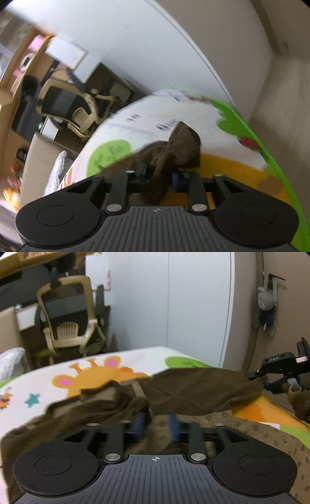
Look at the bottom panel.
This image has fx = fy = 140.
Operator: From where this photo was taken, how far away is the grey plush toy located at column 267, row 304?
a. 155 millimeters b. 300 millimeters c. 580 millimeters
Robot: c.
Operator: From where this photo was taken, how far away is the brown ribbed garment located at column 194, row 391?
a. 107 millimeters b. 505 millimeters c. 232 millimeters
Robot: c.
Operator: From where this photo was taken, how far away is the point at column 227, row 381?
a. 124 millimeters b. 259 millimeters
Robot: b.
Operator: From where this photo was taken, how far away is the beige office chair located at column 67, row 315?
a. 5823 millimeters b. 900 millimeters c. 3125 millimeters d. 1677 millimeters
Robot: b.
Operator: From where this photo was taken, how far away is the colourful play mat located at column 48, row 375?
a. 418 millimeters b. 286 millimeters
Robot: b.
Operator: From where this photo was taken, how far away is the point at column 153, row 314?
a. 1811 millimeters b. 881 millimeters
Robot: b.
